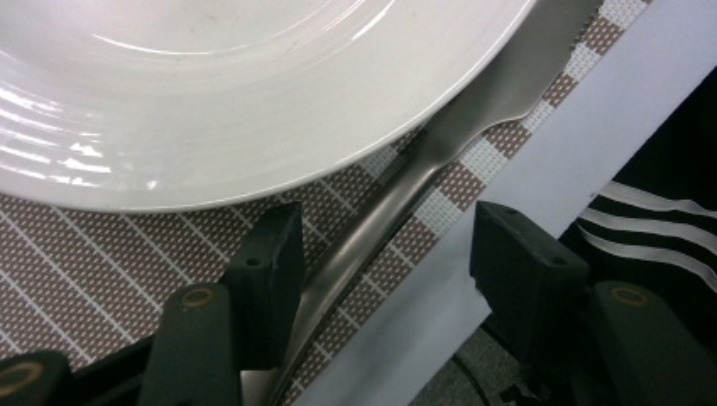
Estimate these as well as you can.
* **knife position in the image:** 398,203
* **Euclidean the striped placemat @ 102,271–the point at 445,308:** 11 cm
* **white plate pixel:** 210,93
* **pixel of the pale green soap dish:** not in view
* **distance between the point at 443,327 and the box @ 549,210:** box not found
